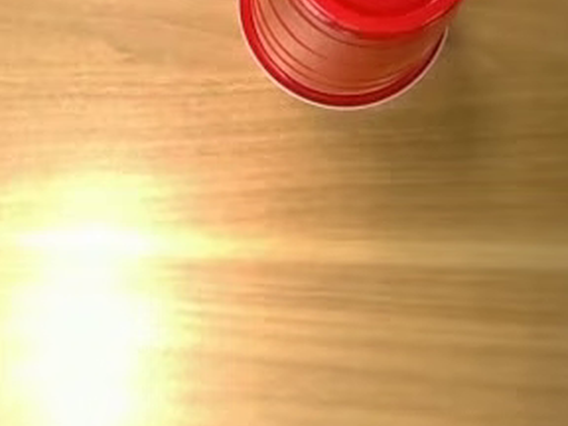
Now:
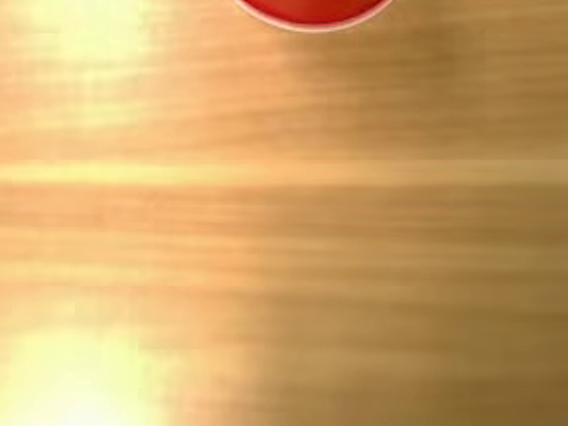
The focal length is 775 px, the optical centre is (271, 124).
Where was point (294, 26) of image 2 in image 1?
[323, 103]
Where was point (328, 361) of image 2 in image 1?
[334, 420]
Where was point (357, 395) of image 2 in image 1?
out of view
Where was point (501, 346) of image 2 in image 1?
[487, 412]
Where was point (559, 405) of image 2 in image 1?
out of view
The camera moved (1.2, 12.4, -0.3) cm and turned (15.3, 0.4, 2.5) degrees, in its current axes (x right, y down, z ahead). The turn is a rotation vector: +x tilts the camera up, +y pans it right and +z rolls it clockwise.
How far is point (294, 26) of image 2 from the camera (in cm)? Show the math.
In image 1: (323, 103)
Lens distortion: small
Without the rotation = (323, 103) rotated by (-15.3, -0.4, -2.5) degrees = (323, 311)
Disparity in y = 311 - 26 = 285 px
Pixels from centre = 311 - 124 = 187 px
Depth = (focal length * move down - pixels from centre * move ahead) / disparity = (775 * 12.4 - 187 * (-0.3)) / 285 = (9610 - (-56.1)) / 285 = 9666.1 / 285 = 33.9 cm
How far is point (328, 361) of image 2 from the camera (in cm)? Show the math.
In image 1: (334, 420)
Lens distortion: small
Without the rotation = (334, 420) rotated by (-15.3, -0.4, -2.5) degrees = (358, 687)
Disparity in y = 687 - 361 = 326 px
Pixels from centre = 687 - 124 = 563 px
Depth = (focal length * move down - pixels from centre * move ahead) / disparity = (775 * 12.4 - 563 * (-0.3)) / 326 = (9610 - (-168.9)) / 326 = 9778.9 / 326 = 30.0 cm
